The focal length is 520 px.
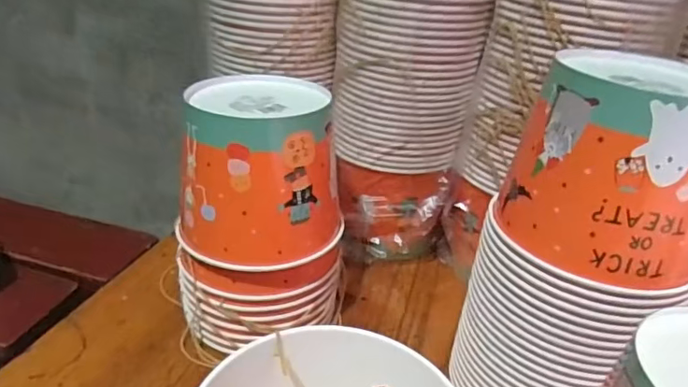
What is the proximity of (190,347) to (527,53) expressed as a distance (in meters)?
0.431

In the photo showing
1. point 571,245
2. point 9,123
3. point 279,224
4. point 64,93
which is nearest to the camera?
point 571,245

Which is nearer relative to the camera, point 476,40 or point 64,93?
point 476,40

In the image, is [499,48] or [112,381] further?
[499,48]

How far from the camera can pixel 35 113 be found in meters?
1.214

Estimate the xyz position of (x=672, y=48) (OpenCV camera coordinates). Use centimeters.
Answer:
(29.6, -13.1, 47.2)

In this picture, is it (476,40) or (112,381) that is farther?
(476,40)

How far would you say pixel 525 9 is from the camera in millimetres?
498

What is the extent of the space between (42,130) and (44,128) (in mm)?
12

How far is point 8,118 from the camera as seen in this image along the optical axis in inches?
49.49

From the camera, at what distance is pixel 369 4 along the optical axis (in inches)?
21.15

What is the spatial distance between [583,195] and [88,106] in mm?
1013

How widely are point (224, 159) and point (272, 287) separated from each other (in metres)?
0.132

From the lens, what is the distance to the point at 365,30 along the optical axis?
54.6cm

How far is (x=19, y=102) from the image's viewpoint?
1212 mm

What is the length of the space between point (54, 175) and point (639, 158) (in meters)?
1.327

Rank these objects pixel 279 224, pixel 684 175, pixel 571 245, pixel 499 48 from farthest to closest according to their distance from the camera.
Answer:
pixel 499 48 → pixel 279 224 → pixel 571 245 → pixel 684 175

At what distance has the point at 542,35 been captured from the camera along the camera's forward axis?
0.490 metres

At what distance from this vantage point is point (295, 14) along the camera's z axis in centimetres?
56.4

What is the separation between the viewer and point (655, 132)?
0.325 metres

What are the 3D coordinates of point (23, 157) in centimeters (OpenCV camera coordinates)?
(-81.1, -9.1, 132.8)

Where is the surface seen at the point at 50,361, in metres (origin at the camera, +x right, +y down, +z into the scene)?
(-0.272, 0.155, 0.485)

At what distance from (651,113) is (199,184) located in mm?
339
